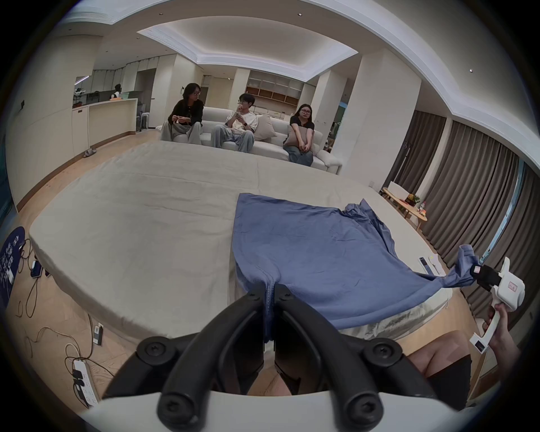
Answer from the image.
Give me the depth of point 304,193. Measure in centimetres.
Approx. 71.8cm
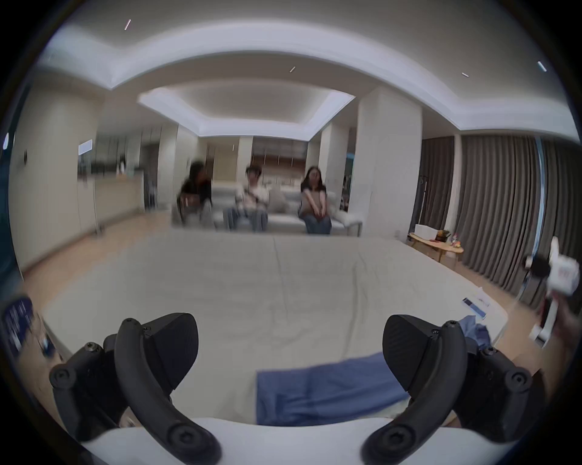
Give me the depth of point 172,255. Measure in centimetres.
Approx. 75.9cm
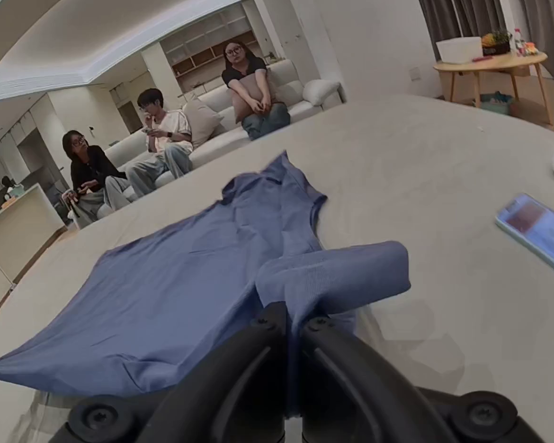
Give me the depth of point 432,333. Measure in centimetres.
Approx. 21.6cm
